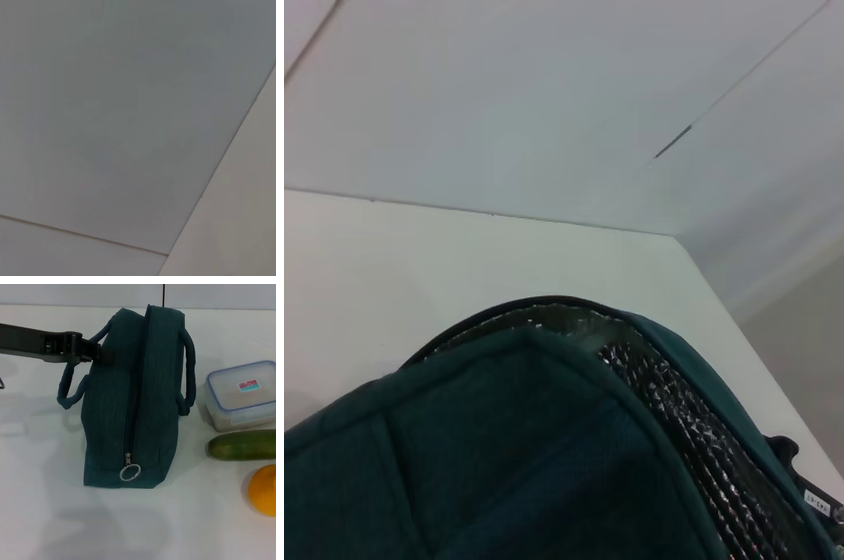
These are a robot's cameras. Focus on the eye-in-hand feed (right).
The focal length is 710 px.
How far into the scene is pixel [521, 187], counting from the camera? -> 59 cm
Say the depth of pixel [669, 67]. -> 54 cm
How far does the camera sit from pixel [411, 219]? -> 52 cm
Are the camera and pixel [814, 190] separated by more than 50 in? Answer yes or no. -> no
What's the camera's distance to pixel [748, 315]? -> 168 cm
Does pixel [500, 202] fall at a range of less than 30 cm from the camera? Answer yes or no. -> no
